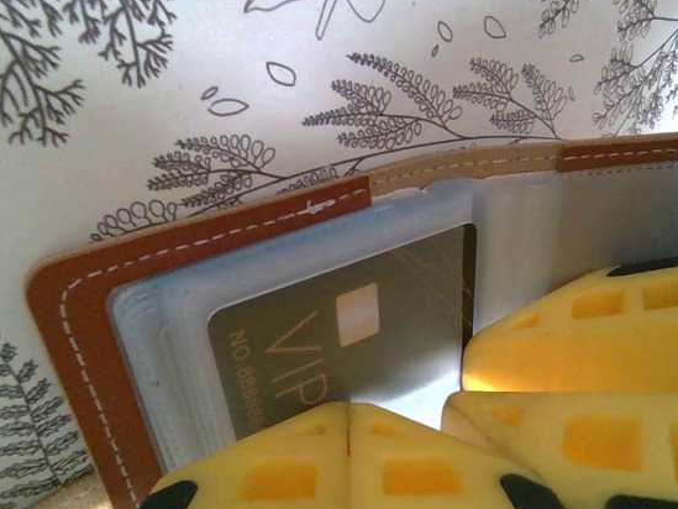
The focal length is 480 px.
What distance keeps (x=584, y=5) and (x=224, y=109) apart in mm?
87

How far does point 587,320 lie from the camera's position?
0.308 ft

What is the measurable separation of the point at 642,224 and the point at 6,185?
12.3cm

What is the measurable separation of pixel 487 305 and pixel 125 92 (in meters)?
0.08

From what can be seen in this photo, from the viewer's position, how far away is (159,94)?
0.07m

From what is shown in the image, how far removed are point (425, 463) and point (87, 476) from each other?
5.9cm

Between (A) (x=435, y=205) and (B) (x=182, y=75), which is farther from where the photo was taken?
(A) (x=435, y=205)

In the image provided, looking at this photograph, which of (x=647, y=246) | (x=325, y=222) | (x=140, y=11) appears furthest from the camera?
(x=647, y=246)

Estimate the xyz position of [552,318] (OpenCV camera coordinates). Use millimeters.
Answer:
(44, 13, 99)

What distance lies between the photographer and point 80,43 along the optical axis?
0.202ft

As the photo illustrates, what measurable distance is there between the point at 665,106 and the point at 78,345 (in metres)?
0.16

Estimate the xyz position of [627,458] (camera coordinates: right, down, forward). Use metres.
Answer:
(0.040, 0.028, 0.066)

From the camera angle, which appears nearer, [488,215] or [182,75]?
[182,75]

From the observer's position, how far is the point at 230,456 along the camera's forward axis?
0.232 ft

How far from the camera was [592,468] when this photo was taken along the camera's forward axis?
0.209 ft

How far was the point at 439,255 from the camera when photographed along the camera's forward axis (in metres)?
0.09

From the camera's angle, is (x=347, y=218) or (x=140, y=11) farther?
(x=347, y=218)

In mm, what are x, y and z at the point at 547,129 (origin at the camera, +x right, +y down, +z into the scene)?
(51, -30, 115)

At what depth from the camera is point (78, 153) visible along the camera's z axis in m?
0.07

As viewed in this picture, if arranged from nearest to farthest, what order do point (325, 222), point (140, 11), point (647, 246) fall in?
point (140, 11), point (325, 222), point (647, 246)

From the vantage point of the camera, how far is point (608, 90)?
12.3 cm

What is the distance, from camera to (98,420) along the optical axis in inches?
3.01

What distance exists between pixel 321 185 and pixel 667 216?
8.2cm
